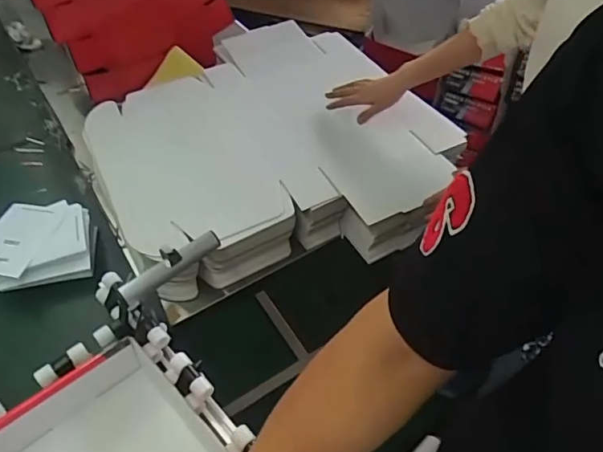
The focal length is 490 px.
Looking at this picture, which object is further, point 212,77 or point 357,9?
point 357,9

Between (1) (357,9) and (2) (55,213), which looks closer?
(2) (55,213)

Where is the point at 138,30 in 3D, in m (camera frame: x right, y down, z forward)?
(-0.416, -0.498, 1.246)

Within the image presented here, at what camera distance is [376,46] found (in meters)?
1.758

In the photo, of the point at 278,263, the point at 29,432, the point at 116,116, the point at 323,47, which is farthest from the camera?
the point at 323,47

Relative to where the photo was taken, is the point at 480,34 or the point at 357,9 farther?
the point at 357,9

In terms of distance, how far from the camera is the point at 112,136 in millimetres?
1020

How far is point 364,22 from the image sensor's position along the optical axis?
89.39 inches

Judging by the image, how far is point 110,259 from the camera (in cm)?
83.1

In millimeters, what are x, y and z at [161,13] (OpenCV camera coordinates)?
(-342, -521, 1196)

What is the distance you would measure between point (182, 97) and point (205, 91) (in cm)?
5.1

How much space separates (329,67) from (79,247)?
680 mm

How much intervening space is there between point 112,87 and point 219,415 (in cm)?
83.9

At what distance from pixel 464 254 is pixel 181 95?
866 millimetres

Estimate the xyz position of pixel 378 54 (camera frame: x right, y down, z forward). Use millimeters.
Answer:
(275, -610, 1758)

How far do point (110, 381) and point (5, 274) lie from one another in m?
0.237

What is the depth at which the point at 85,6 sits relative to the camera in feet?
3.787

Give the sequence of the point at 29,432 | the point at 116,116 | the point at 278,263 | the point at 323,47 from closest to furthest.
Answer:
the point at 29,432
the point at 278,263
the point at 116,116
the point at 323,47

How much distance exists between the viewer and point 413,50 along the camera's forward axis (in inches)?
68.80

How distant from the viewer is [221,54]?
115.0 centimetres

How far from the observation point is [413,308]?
0.323 meters

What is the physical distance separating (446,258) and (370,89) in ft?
2.187

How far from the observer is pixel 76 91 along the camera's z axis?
1198 millimetres
